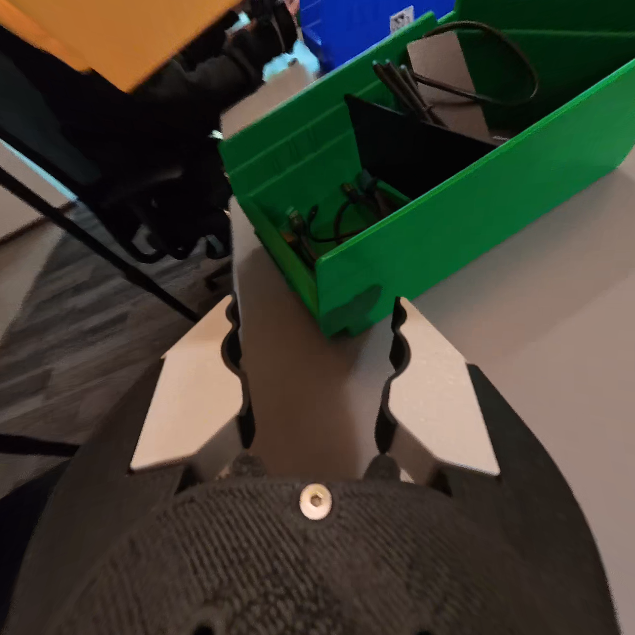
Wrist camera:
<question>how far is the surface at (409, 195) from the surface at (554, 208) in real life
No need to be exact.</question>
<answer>~12 cm</answer>
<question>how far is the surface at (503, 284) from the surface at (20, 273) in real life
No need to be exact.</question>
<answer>~377 cm</answer>
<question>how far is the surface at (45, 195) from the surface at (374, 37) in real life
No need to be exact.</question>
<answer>~397 cm</answer>
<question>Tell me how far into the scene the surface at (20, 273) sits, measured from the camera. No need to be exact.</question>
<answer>~252 cm</answer>
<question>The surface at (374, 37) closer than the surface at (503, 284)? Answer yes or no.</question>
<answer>no</answer>
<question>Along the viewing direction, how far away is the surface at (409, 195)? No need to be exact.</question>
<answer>~26 cm</answer>
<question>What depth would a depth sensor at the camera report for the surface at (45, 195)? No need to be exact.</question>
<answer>~289 cm</answer>
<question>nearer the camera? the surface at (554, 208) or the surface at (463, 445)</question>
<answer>the surface at (463, 445)</answer>
